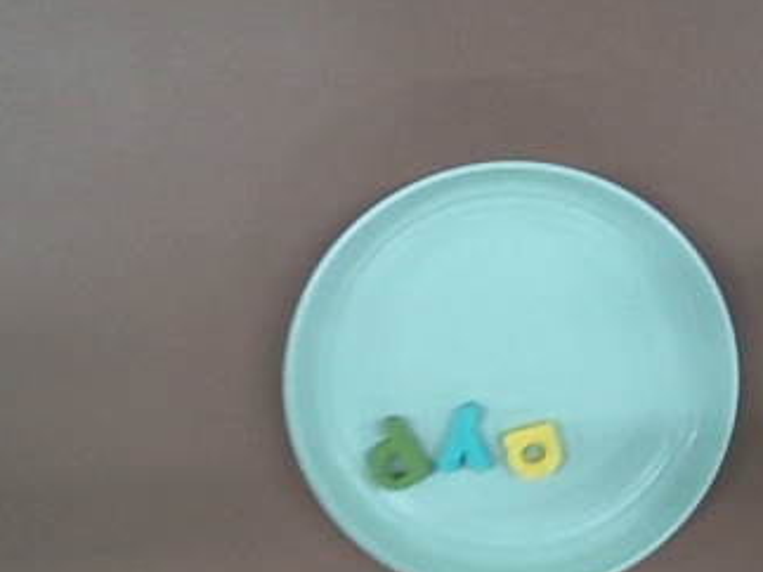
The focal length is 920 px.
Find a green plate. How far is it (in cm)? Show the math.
Position in the image: (535, 268)
Endpoints: (282, 380), (738, 380)
Size in pixels = 738 - 282 = 456 px
Physical size ≈ 19.8 cm
Depth = focal length · physical size / size in pixels = 920 · 19.8 / 456 = 39.9 cm
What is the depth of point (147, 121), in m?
0.402
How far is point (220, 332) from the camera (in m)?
0.421
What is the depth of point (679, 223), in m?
0.410
